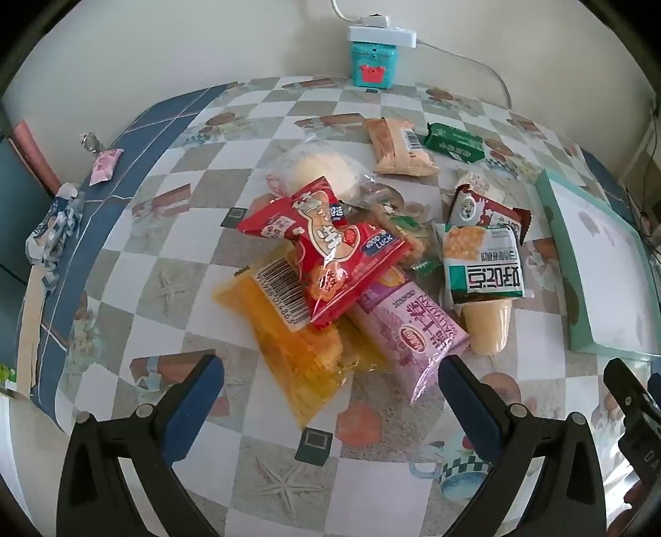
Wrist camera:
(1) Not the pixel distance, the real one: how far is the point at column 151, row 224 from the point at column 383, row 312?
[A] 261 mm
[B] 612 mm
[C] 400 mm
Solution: A
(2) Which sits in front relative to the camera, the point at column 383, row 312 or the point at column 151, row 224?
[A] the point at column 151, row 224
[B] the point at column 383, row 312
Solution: B
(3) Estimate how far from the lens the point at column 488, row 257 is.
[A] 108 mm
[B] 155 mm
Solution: B
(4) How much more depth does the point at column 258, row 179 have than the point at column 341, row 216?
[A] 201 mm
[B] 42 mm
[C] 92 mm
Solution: C
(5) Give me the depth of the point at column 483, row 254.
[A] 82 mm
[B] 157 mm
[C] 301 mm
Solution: B
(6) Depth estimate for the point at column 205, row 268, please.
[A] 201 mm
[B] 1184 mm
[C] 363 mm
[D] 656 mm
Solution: A
